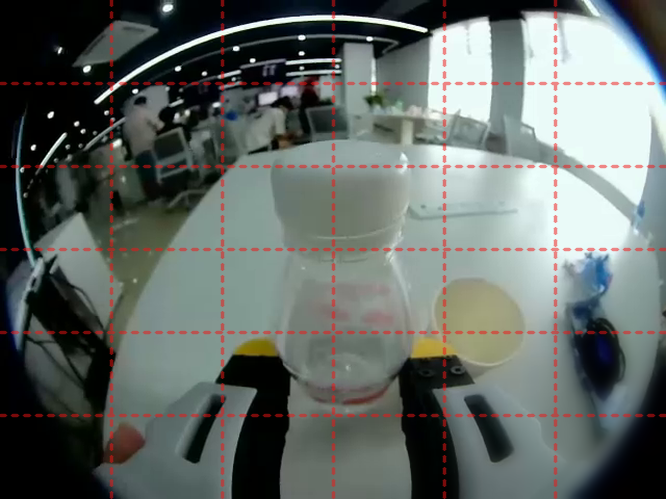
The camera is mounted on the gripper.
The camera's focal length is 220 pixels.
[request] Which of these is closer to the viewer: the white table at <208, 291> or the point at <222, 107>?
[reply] white table at <208, 291>
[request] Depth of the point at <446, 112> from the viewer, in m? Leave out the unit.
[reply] 2.67
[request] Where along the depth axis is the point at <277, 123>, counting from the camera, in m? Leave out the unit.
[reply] 2.03
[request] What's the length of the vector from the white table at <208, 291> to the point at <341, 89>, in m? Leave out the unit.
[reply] 5.69
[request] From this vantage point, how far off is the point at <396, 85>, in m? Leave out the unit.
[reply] 4.15
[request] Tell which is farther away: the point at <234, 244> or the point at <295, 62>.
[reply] point at <295, 62>
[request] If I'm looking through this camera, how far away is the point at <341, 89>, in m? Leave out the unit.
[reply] 4.44
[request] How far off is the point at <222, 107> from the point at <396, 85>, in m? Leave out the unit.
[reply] 3.98
